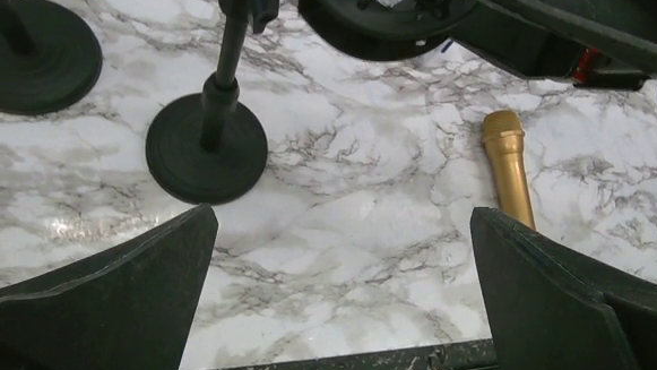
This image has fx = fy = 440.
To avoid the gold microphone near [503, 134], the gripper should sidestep left.
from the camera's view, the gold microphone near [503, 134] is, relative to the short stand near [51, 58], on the right.
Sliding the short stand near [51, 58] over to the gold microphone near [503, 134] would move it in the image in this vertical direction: down.
